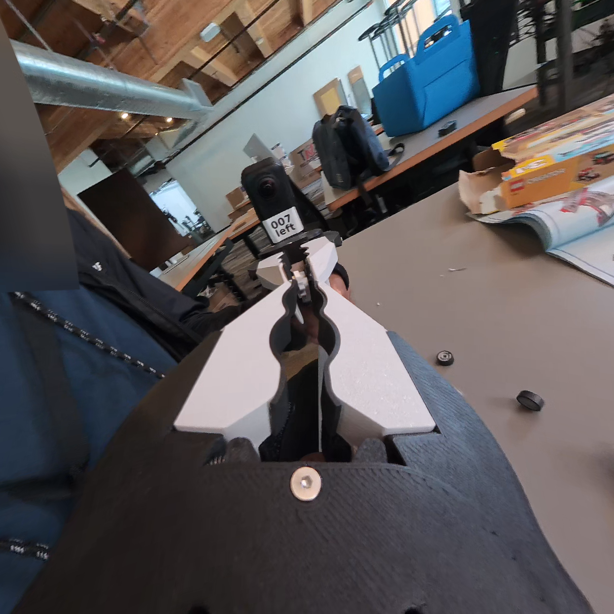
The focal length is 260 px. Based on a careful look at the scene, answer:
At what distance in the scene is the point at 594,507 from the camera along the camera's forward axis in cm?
14.1

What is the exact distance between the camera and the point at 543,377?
20.0 cm

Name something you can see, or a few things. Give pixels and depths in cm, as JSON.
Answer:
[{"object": "lego box", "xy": [545, 166], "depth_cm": 33.7}, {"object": "open booklet", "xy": [571, 232], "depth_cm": 26.8}]

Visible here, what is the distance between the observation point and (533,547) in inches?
1.83

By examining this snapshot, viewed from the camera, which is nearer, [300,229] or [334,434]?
[334,434]

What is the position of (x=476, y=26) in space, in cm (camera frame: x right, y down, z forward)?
(69.2, -114.9, 105.5)

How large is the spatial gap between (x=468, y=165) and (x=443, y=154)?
11.25 inches

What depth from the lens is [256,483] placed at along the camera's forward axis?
0.165ft

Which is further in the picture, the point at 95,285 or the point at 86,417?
the point at 95,285

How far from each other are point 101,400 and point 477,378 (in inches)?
12.79

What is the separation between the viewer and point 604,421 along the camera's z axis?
0.540 feet

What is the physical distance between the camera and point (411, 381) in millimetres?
78

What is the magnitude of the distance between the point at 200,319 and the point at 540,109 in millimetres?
3928

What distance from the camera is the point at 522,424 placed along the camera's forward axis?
0.608ft

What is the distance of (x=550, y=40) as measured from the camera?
253.1cm

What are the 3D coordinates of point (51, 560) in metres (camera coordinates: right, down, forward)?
(-0.043, 0.043, 0.044)

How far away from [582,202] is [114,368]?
19.38 inches

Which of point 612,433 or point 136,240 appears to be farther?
point 136,240
